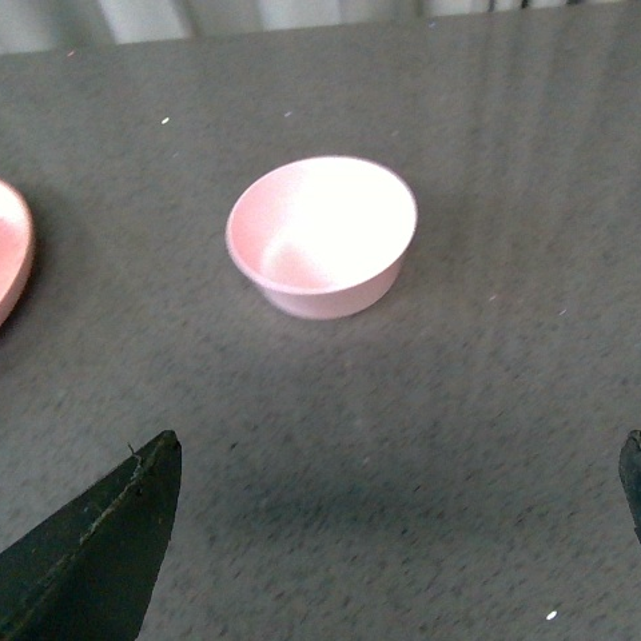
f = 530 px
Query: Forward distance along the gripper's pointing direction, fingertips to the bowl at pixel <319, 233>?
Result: Approximately 0.295 m
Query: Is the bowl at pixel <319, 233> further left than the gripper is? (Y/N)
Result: Y
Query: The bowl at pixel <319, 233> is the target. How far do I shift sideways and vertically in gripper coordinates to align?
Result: Left: 0.036 m, down: 0.066 m
